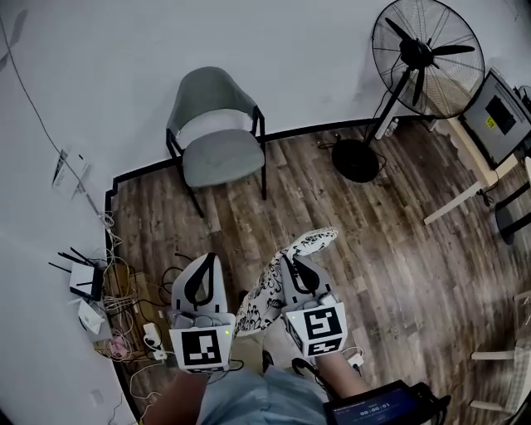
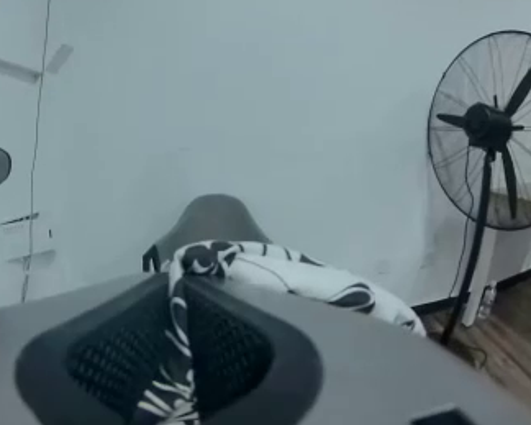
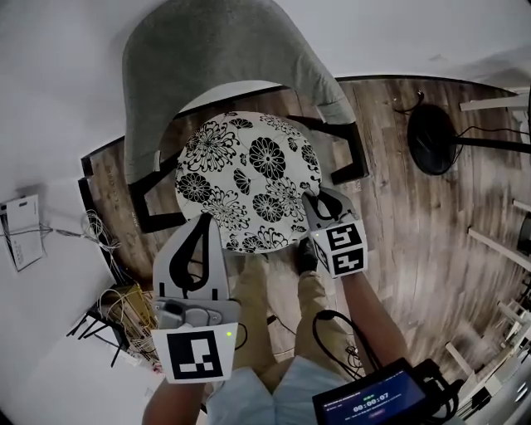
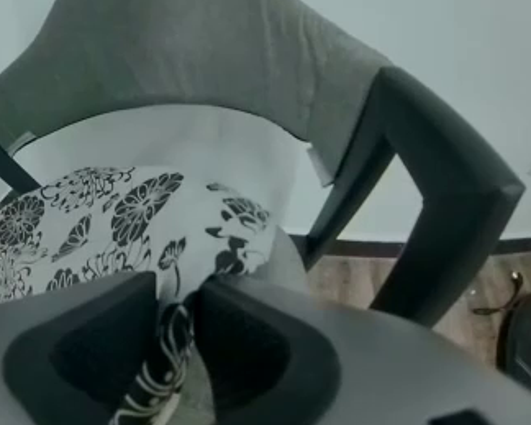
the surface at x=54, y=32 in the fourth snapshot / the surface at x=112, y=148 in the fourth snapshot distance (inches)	13.3
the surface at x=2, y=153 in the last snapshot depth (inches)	8.6
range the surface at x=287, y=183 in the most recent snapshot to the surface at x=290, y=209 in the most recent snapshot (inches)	3.3
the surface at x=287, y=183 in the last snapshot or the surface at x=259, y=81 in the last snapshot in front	surface at x=259, y=81 in the last snapshot
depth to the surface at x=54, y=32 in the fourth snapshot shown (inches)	7.8
